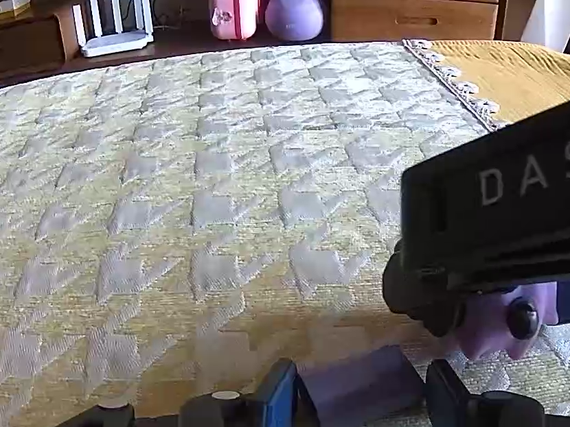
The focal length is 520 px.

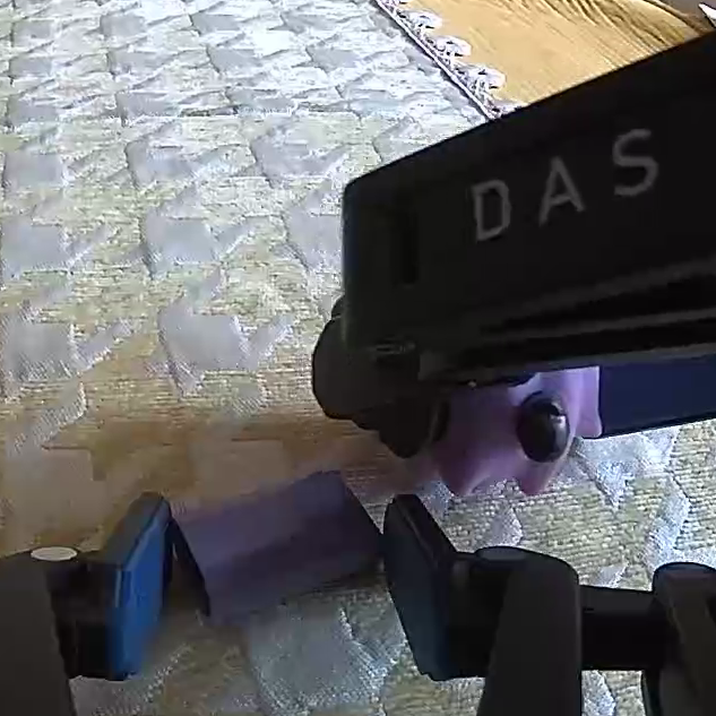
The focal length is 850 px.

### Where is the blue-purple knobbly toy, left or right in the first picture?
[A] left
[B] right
[B] right

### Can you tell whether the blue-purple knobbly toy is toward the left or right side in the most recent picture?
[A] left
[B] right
[B] right

